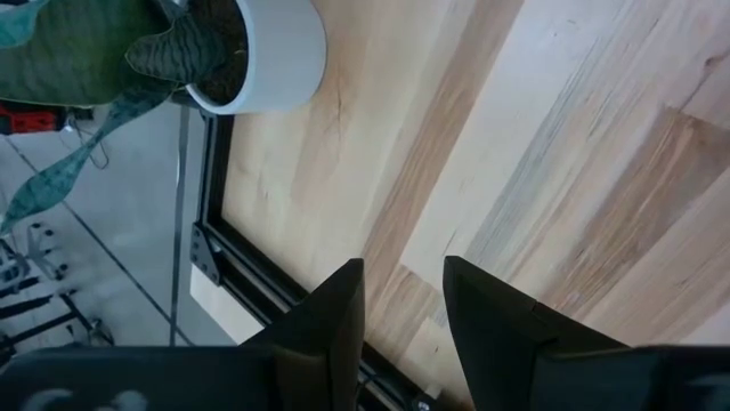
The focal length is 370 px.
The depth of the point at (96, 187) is 2.976 meters.
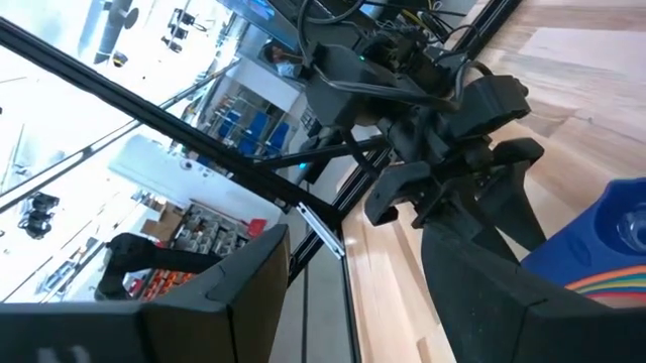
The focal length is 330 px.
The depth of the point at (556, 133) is 0.360 meters.
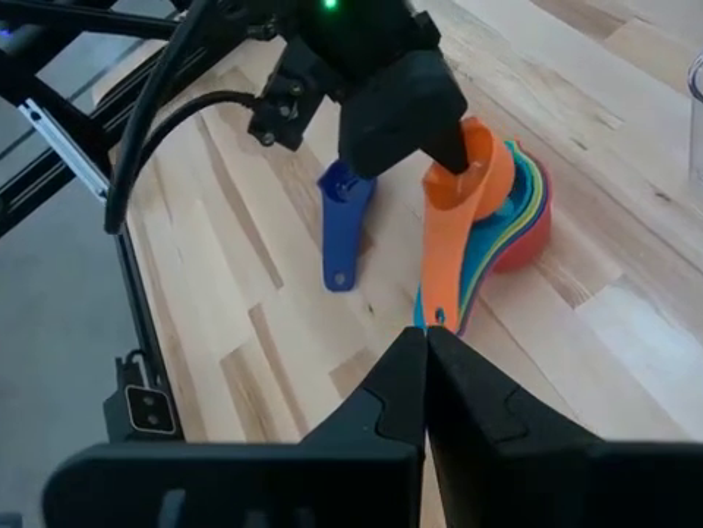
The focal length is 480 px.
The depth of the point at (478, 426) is 0.063 meters.
